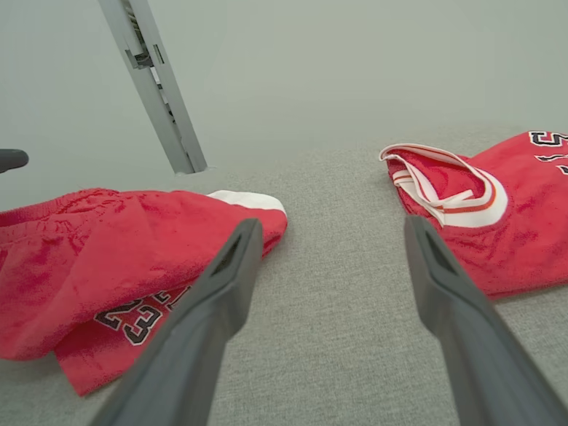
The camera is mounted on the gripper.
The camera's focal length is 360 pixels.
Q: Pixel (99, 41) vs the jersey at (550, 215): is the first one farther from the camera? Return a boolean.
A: True
